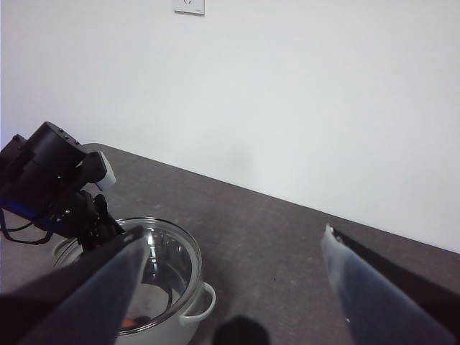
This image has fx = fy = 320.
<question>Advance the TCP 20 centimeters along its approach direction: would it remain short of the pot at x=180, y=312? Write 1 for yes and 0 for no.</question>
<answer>1</answer>
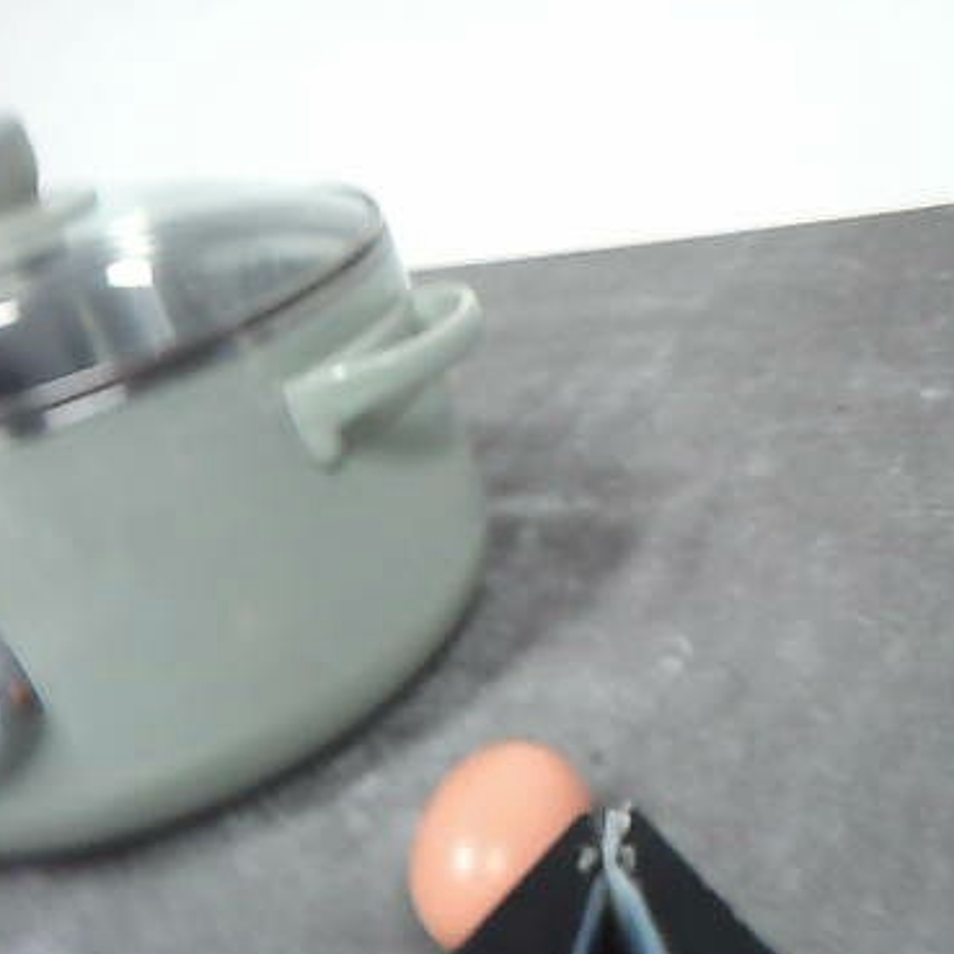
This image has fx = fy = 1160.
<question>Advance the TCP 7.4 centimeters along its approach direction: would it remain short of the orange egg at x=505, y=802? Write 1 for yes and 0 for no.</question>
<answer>1</answer>
